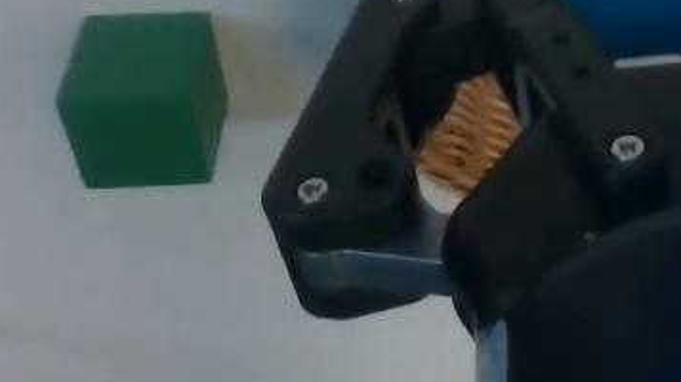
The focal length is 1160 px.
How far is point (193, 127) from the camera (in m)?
0.441
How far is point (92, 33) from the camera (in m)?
0.460
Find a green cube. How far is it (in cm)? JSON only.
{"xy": [144, 94], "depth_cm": 43.3}
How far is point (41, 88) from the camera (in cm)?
49.2
